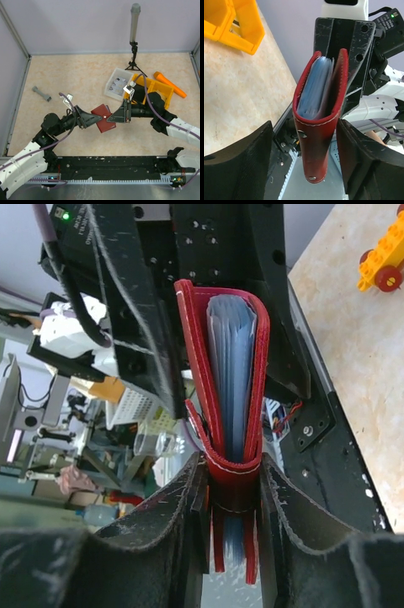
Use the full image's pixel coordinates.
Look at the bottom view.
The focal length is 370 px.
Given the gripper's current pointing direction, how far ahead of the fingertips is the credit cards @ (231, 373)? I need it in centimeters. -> about 0.6 centimeters
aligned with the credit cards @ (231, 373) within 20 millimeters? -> no
